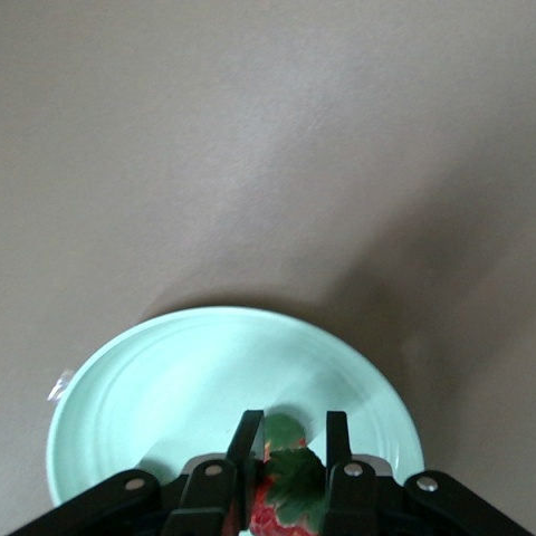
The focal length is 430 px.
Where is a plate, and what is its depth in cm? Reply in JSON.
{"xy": [159, 399], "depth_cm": 23.5}
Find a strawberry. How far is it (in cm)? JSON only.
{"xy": [288, 508], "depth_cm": 13.8}
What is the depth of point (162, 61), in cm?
19.9
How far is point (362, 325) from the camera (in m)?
0.225
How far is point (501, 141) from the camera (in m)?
0.201
